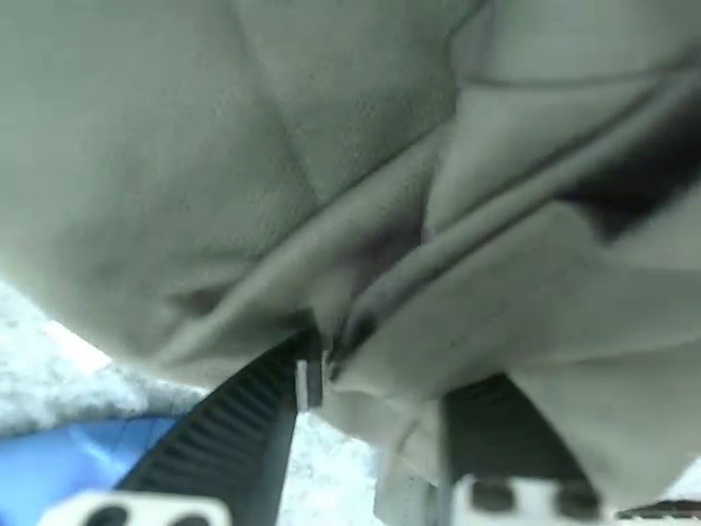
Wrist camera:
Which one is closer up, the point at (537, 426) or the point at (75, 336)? the point at (537, 426)
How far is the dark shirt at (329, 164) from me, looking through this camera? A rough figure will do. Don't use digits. ninety-two millimetres
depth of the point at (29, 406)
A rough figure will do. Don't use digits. one hundred twenty-five millimetres
